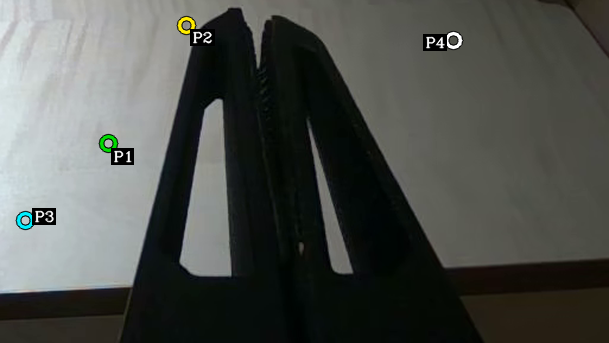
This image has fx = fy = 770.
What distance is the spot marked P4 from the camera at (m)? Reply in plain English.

Along the camera's viewing axis, the spot marked P4 is 0.461m out.

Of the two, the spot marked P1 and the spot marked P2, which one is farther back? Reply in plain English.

Depth comparison of the spot marked P1 and the spot marked P2: the farther is the spot marked P2.

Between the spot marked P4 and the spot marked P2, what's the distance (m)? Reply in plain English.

The spot marked P4 and the spot marked P2 are 0.159m apart.

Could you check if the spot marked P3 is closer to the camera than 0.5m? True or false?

True.

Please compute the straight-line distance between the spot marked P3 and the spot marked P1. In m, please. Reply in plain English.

The spot marked P1 lies at a distance from the spot marked P3 of about 0.061m.

